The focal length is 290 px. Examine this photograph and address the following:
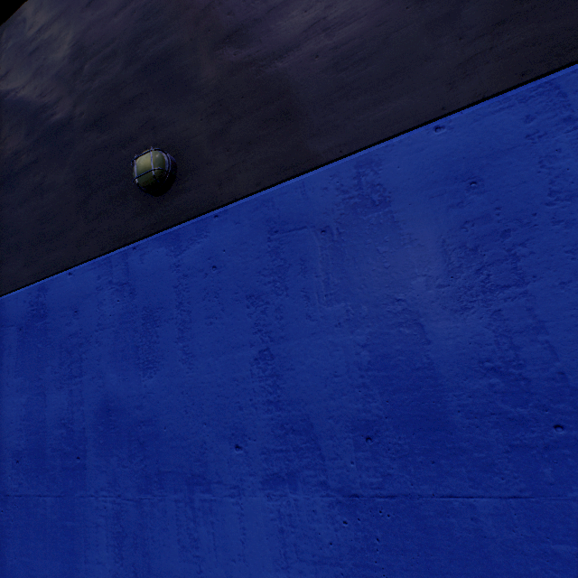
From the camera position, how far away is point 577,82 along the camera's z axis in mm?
1777

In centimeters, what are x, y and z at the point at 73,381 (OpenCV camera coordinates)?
(-233, 100, 313)

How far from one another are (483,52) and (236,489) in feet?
12.0

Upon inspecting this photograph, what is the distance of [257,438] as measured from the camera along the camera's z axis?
88.5 inches

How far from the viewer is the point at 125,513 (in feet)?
8.62

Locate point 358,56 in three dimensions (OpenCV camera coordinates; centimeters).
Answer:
(57, -190, 236)

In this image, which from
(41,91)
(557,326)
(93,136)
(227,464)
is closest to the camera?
(557,326)

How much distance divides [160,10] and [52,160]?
232 centimetres

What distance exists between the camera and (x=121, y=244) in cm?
314

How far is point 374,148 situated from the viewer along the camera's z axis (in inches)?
87.1

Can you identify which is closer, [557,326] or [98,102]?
[557,326]

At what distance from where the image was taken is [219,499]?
2.30 meters

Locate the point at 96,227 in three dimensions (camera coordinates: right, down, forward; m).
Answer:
(-2.23, -0.71, 3.34)

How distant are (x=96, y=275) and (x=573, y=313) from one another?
13.4 feet

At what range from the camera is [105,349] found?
3012 millimetres

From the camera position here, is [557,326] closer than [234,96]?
Yes

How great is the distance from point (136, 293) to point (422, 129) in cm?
292

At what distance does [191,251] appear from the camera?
9.02 ft

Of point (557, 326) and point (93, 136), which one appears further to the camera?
point (93, 136)

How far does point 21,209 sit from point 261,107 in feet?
12.3

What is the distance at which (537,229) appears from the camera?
69.0 inches

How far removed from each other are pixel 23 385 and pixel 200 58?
14.0 feet

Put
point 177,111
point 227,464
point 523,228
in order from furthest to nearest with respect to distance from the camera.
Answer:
1. point 177,111
2. point 227,464
3. point 523,228
